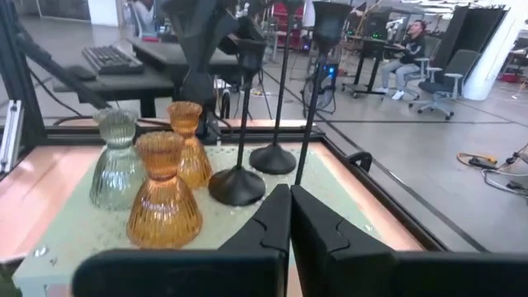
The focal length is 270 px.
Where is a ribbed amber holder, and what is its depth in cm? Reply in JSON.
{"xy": [195, 172], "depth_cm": 32.3}
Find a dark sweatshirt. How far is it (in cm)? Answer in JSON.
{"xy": [415, 44], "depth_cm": 504.0}
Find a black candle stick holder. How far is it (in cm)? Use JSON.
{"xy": [328, 34], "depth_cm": 20.2}
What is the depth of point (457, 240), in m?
1.895
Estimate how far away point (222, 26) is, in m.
0.304
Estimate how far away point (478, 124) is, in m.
4.399
